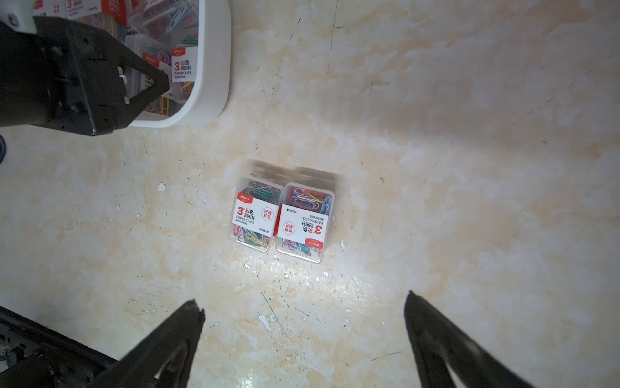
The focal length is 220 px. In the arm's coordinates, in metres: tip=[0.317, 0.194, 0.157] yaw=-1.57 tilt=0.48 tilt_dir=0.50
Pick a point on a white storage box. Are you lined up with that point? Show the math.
White storage box: pixel (203, 107)
Spot straight below the gripper: (336, 231)
Gap right in the image ≈ -0.123 m
Gap up in the image ≈ 0.117 m
Image right, in the arm's axes = (cos(yaw), sin(yaw)) = (cos(-1.57), sin(-1.57)) = (0.001, -1.000)
Image up, in the arm's axes = (-sin(yaw), cos(yaw)) = (1.000, 0.001)
Move = gap right × image right + gap up × image up = -0.123 × (0.001, -1.000) + 0.117 × (1.000, 0.001) = (0.117, 0.123) m
Target = tip + move = (0.317, 0.194) + (0.117, 0.123) = (0.434, 0.317) m
Distance to move = √(0.117² + 0.123²) = 0.170 m
Lined up (within 0.02 m)? 0.170 ≥ 0.02, so no
